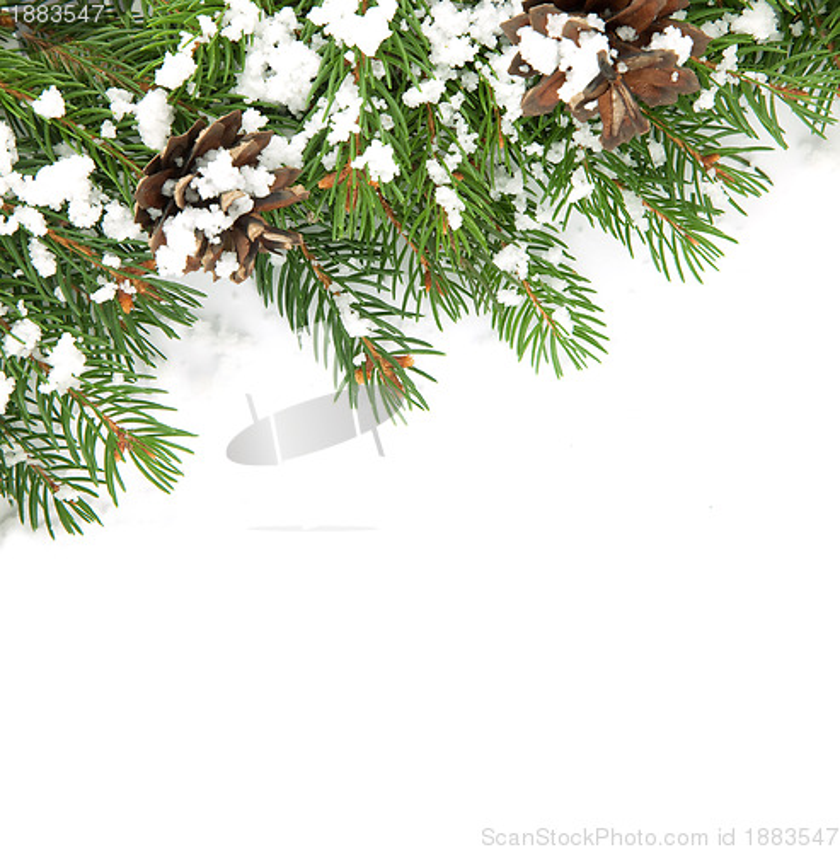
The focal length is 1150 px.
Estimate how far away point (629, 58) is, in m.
0.321
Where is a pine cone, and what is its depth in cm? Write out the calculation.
Position in the image: (215, 200)
Endpoints: (143, 229), (299, 169)
Apparent size = √((299 - 143)² + (229 - 169)²) = 167 px
Real size ≈ 5.0 cm
Depth = focal length × real size / apparent size = 1150 × 5.0 / 167 = 34.4 cm
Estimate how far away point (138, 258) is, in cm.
38.2
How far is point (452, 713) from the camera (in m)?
0.462
